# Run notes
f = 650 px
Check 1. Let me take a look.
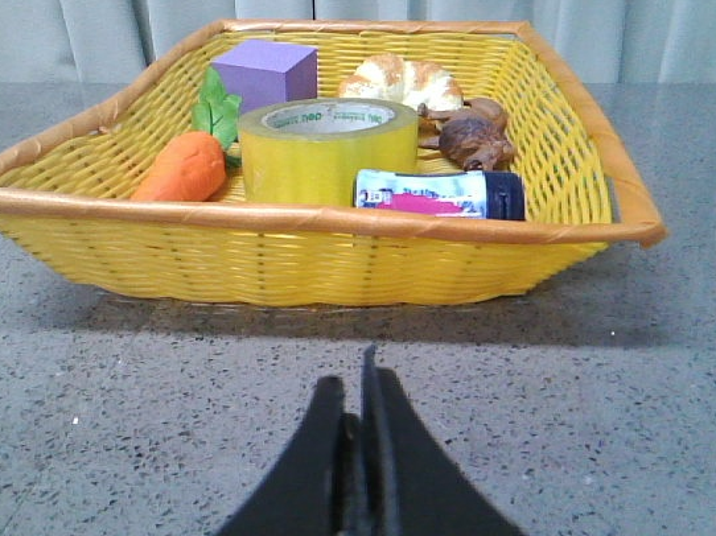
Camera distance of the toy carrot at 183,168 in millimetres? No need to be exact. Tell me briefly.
375 mm or so.
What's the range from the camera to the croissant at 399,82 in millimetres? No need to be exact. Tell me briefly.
The croissant at 399,82 sits about 487 mm away.
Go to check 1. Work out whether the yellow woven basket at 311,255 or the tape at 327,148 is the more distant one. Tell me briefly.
The farther one is the tape.
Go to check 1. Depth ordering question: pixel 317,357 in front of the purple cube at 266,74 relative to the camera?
Yes.
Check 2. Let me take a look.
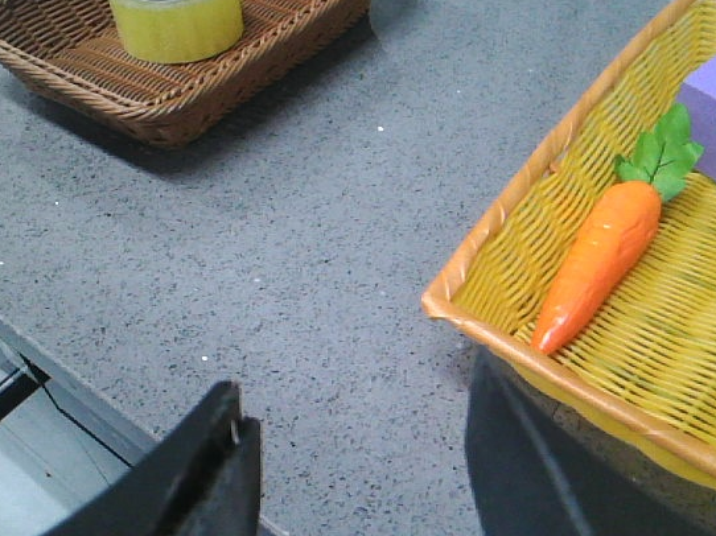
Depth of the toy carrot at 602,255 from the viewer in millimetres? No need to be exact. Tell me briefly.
The toy carrot at 602,255 sits about 373 mm away.
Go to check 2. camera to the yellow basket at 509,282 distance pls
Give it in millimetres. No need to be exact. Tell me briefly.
Close to 361 mm.
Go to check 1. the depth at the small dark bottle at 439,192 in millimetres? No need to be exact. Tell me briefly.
299 mm, roughly.
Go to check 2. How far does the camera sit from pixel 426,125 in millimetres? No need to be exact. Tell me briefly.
About 520 mm.
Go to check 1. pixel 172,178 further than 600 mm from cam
No.
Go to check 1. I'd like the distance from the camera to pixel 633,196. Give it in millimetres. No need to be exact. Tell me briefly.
That's 264 mm.
